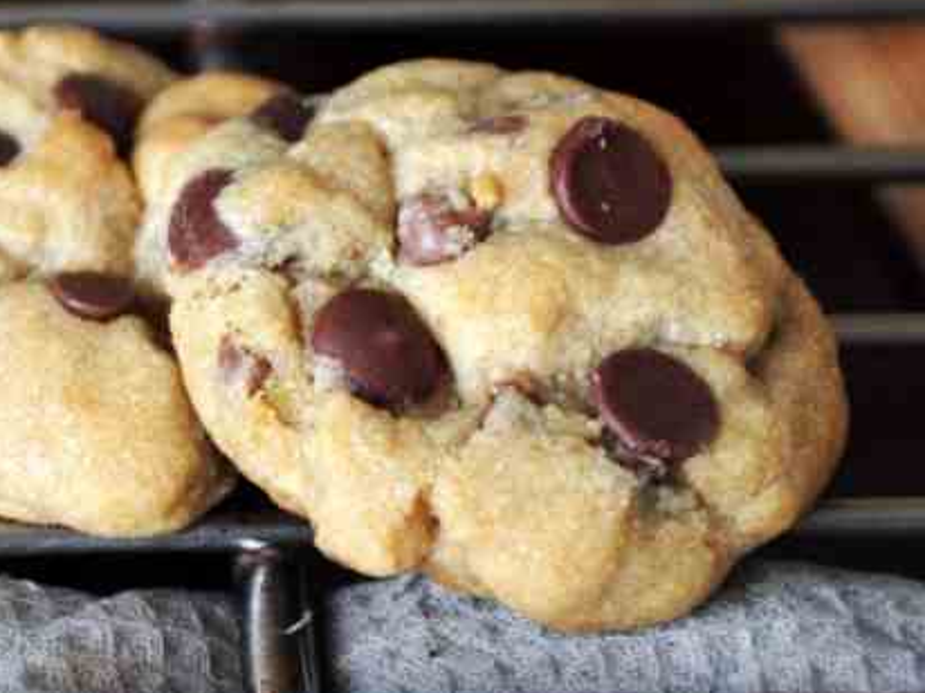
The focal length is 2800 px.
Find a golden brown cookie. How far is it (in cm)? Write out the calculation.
Position in the image: (499, 337)
Edges: (169, 196), (822, 478)
Span in pixels = sqrt((822 - 169)^2 + (478 - 196)^2) = 711 px
True span ≈ 5.9 cm
Depth = focal length * true span / span in pixels = 2800 * 5.9 / 711 = 23.2 cm
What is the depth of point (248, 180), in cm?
24.0
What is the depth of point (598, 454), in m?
0.228
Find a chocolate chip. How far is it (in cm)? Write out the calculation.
Position in the image: (380, 348)
Edges: (324, 306), (434, 391)
Span in pixels = sqrt((434 - 324)^2 + (391 - 306)^2) = 139 px
True span ≈ 1.1 cm
Depth = focal length * true span / span in pixels = 2800 * 1.1 / 139 = 22.2 cm
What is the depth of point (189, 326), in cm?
23.5
